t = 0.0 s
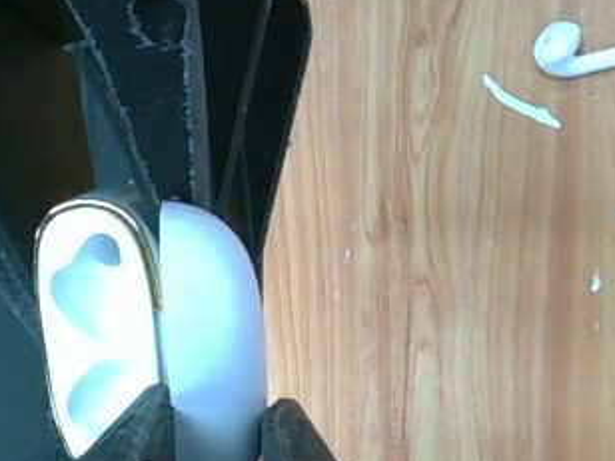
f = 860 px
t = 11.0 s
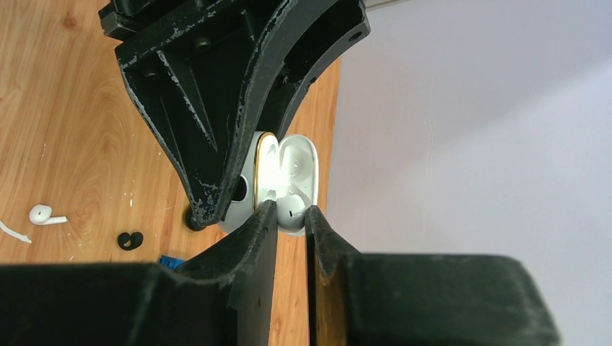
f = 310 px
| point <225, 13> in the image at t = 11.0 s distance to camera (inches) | 4.6 |
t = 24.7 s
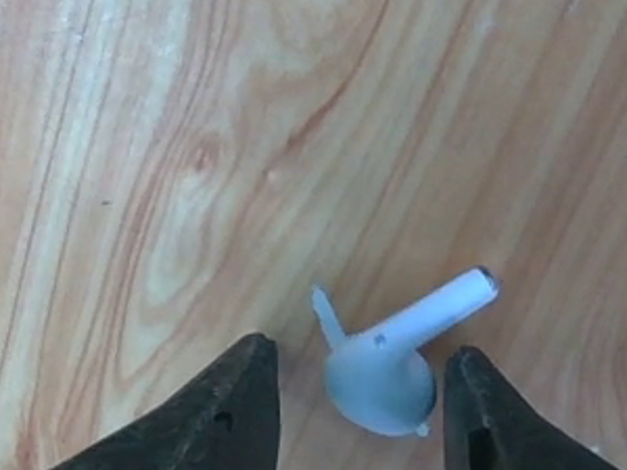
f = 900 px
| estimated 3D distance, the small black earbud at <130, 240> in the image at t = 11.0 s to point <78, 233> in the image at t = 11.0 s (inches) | 2.2 |
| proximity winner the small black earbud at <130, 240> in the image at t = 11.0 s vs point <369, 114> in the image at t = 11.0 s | small black earbud at <130, 240> in the image at t = 11.0 s |
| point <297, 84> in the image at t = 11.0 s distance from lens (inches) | 6.1 |
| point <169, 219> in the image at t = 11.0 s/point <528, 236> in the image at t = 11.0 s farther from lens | point <528, 236> in the image at t = 11.0 s |
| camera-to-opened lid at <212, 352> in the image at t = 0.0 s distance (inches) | 5.6 |
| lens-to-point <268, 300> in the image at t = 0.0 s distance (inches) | 14.1 |
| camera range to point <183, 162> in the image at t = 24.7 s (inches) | 5.5 |
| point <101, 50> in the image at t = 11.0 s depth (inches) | 13.1 |
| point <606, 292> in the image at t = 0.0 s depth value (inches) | 12.4 |
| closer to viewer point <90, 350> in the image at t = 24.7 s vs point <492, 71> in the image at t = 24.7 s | point <492, 71> in the image at t = 24.7 s |
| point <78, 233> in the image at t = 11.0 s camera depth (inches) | 12.6 |
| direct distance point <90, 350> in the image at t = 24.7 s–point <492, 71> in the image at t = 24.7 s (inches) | 3.2 |
